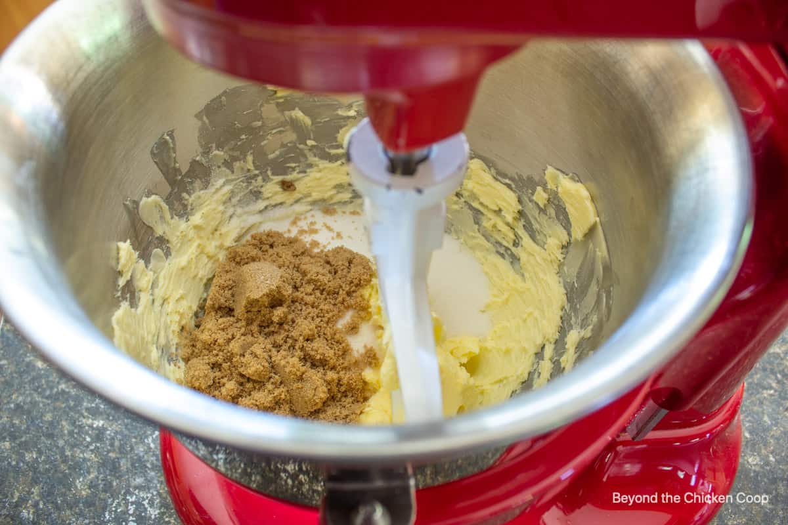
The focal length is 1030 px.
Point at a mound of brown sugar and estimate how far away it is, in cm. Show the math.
Location: (284, 331)
Opposite edges: (241, 405), (332, 249)
Span in the image = sqrt((332 - 241)**2 + (405 - 249)**2) = 181 px
Actual span ~ 7.0 cm
Depth = focal length * actual span / span in the image = 1030 * 7.0 / 181 = 39.8 cm
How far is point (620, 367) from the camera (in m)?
0.25
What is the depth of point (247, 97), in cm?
36.9
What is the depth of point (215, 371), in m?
0.38
